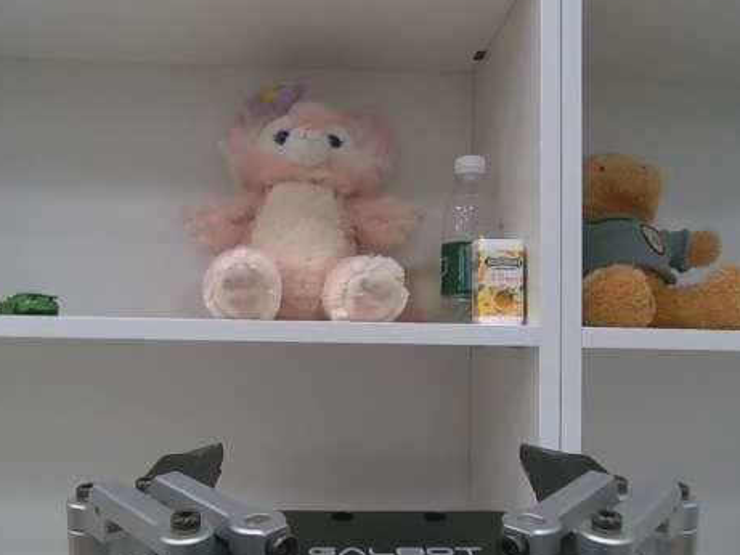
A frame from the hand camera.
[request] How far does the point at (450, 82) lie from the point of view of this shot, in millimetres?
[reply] The point at (450, 82) sits about 814 millimetres away.
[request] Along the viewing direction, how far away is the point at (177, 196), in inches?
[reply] 30.3 inches or so.
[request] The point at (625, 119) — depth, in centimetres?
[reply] The camera is 83.1 centimetres from the point at (625, 119).
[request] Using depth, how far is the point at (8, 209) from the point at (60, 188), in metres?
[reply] approx 0.067 metres
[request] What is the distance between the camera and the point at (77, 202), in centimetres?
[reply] Roughly 75.8 centimetres.
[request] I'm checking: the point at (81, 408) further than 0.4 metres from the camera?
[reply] yes
